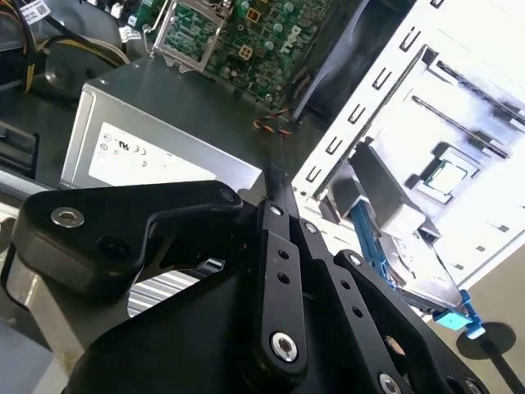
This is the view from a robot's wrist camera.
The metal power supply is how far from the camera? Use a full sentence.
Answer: Looking through the camera, the metal power supply is about 8.0 inches away.
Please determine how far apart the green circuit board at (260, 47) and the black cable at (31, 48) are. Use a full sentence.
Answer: Between the green circuit board at (260, 47) and the black cable at (31, 48), the distance is 7.8 inches.
